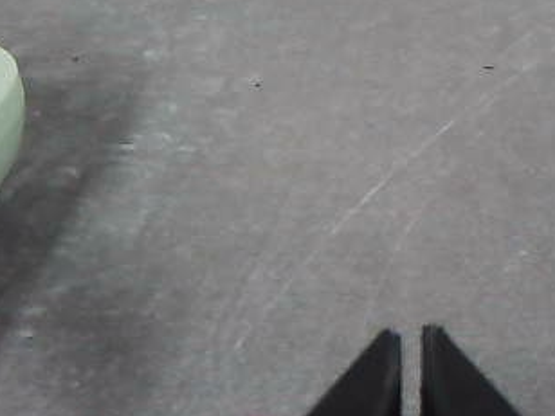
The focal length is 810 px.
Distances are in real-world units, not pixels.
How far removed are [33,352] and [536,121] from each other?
0.807 ft

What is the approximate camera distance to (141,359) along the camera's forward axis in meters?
0.282

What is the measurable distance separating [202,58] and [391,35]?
4.34 inches

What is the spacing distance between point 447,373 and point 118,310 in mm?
213

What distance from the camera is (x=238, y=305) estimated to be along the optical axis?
0.298 meters

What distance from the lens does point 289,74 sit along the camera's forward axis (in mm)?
437

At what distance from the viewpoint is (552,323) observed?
280mm

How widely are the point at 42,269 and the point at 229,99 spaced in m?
0.138

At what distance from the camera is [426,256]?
313mm

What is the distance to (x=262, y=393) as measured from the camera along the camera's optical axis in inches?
10.47

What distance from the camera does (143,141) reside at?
15.32 inches

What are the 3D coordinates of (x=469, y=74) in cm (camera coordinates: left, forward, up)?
(-10.3, 42.9, 7.2)

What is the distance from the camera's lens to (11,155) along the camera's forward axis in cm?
33.3

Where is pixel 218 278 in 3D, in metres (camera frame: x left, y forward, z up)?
(0.021, 0.311, -0.026)

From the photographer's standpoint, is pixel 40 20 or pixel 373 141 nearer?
pixel 373 141

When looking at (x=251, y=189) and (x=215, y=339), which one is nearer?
(x=215, y=339)

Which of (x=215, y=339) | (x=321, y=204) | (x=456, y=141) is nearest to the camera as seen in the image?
(x=215, y=339)

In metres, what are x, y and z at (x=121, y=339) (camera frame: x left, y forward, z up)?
(0.051, 0.289, -0.044)

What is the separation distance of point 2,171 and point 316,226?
11.9 cm

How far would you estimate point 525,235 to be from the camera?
0.319 m

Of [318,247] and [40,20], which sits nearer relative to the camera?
[318,247]

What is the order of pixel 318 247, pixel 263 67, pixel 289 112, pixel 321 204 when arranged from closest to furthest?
1. pixel 318 247
2. pixel 321 204
3. pixel 289 112
4. pixel 263 67

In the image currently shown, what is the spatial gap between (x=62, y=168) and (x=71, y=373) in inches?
4.77
